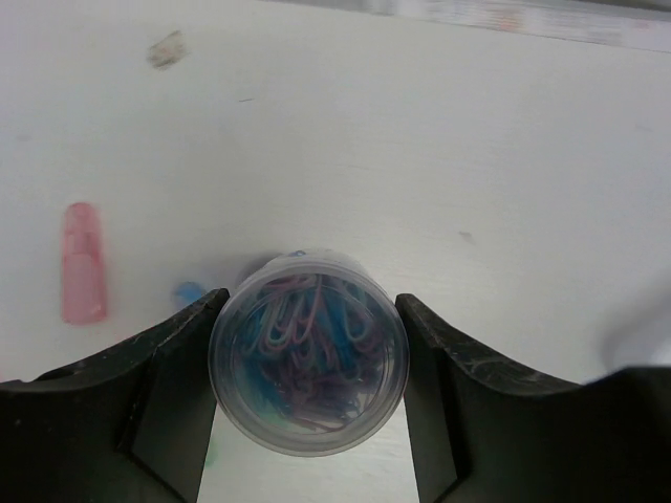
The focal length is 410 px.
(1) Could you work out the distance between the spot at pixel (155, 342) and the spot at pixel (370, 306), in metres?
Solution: That's roughly 0.061 m.
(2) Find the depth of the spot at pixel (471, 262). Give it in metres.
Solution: 0.311 m, roughly.
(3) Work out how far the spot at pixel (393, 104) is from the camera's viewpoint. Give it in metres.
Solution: It's roughly 0.314 m from the lens.
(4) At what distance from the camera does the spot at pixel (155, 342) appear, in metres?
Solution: 0.095 m or so.
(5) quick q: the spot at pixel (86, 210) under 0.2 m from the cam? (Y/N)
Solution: N
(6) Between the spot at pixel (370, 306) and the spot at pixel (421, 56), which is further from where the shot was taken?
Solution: Looks like the spot at pixel (421, 56).
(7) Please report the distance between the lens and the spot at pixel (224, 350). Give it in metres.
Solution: That's 0.122 m.
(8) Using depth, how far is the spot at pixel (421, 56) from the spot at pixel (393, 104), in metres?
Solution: 0.046 m or so.
